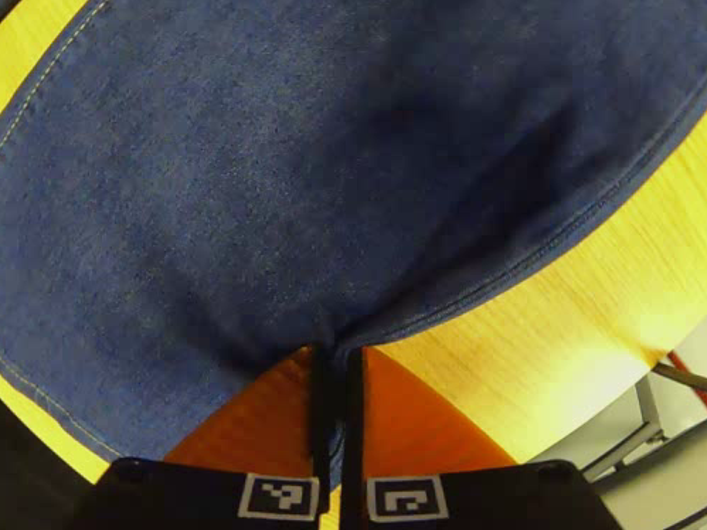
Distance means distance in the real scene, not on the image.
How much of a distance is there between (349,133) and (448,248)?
0.05 m

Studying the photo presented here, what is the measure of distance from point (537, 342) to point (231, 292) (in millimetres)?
99

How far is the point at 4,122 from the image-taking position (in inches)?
5.31

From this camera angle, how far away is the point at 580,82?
4.55 inches

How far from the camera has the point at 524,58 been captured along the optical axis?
0.12m

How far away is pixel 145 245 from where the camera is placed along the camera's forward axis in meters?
0.14

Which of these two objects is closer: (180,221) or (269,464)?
(269,464)

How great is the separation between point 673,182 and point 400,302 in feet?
0.34

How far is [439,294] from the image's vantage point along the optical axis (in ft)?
0.43

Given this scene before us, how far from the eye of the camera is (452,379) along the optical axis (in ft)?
0.47

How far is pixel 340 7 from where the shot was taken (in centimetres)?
11.5

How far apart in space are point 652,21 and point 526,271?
0.11 metres

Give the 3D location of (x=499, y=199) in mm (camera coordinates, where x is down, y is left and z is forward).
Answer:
(-21, -43, 126)

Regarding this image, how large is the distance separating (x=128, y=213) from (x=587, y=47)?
161mm

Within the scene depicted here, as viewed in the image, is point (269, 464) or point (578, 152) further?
point (578, 152)

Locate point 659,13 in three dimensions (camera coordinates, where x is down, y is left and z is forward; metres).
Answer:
(-0.090, -0.108, 0.106)

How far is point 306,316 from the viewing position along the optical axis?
0.14m

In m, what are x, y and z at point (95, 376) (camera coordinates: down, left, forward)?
(0.054, 0.096, 0.150)

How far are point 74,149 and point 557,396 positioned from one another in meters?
0.20

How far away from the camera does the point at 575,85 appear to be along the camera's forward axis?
11.6 cm
